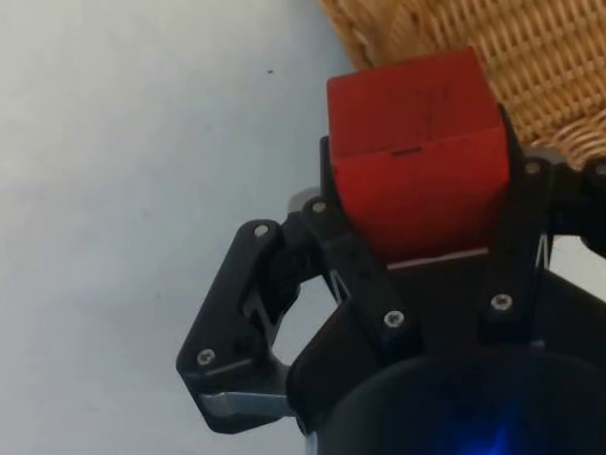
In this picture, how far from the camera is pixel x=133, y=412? It's 22.2in away.
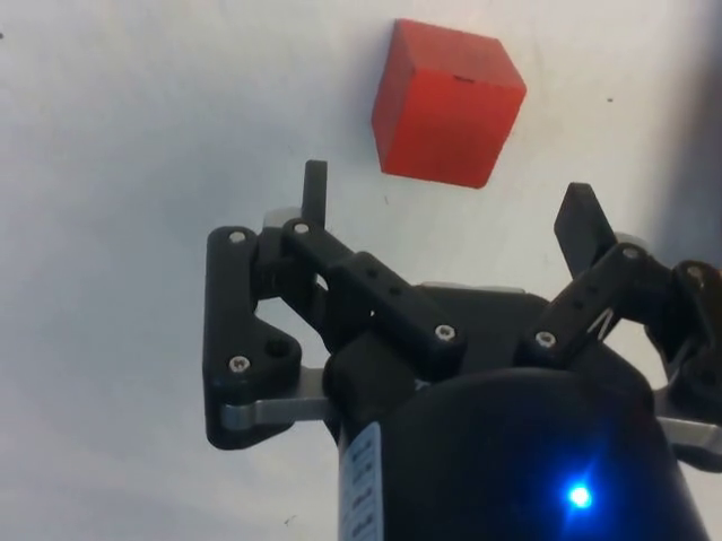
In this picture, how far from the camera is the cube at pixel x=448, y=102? It's 10.9in away.
